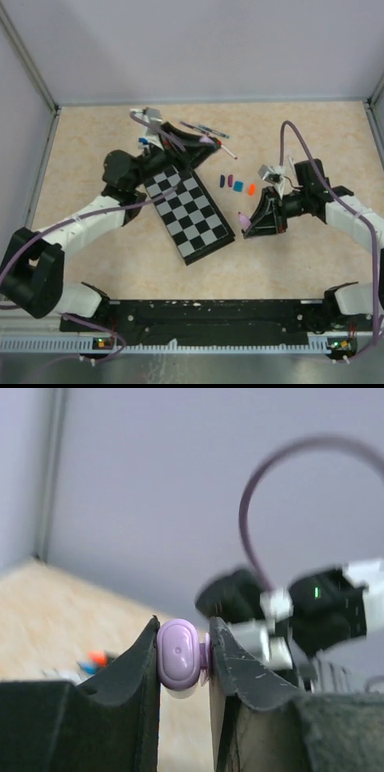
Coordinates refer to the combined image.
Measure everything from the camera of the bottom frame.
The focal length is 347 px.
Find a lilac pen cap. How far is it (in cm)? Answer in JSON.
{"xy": [178, 654], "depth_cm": 11.2}
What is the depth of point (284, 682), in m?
0.083
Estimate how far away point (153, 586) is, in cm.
85.7
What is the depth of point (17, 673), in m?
0.531
